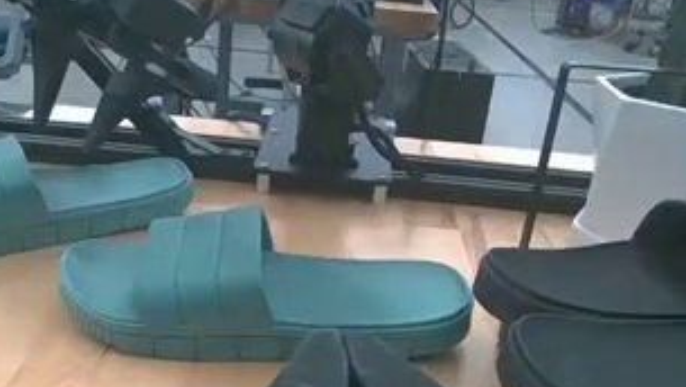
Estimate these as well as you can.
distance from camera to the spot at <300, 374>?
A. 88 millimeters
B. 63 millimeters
A
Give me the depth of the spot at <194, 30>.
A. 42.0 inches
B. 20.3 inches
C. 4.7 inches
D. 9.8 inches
B
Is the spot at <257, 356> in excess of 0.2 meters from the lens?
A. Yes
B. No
A
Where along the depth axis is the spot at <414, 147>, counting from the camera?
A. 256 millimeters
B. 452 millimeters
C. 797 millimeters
C
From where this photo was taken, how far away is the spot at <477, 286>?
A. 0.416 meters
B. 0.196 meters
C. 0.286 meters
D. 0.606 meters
A
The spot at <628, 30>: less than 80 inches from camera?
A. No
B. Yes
A
